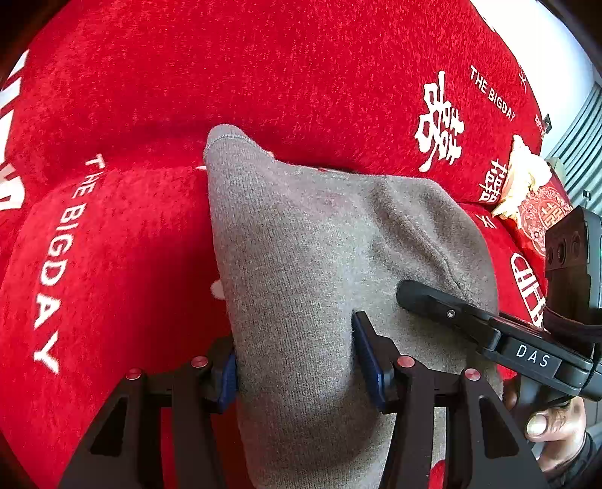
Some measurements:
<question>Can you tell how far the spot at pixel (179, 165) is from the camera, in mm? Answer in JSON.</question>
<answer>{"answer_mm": 258}</answer>
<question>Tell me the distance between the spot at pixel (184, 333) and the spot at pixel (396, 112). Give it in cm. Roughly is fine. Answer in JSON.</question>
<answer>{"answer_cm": 37}</answer>
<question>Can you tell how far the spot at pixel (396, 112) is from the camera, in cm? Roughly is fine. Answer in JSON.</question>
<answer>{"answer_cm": 28}</answer>
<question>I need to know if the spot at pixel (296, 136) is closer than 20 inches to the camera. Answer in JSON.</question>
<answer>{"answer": true}</answer>
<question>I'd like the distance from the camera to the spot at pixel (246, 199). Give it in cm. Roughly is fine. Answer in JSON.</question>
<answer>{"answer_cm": 11}</answer>
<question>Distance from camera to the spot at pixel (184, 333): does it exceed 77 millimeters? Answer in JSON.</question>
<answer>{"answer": true}</answer>
